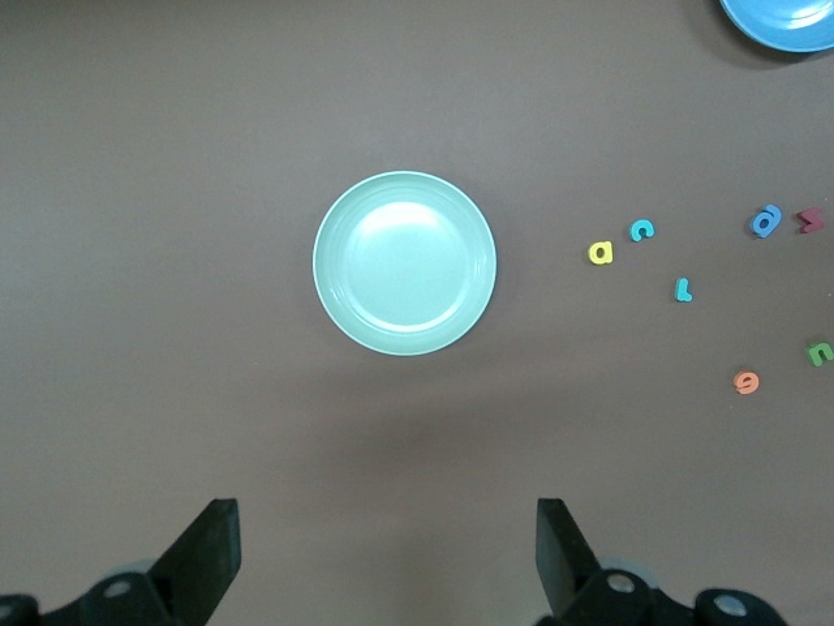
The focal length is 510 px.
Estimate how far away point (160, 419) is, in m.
0.599
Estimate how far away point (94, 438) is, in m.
0.603
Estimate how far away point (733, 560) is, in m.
0.618
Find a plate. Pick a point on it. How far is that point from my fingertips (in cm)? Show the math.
Where the fingertips would meet: pixel (389, 509), depth ≈ 16.4 cm
Plate: pixel (404, 253), depth ≈ 56.2 cm
Forward = object depth − fingertip depth = 56.2 − 16.4 = 39.8 cm
Right of the fingertips ≈ -0.8 cm
Down from the fingertips ≈ -13.4 cm
Distance = √(forward² + right² + down²) = √(39.8² + (-0.8)² + (-13.4)²) = 42.0 cm
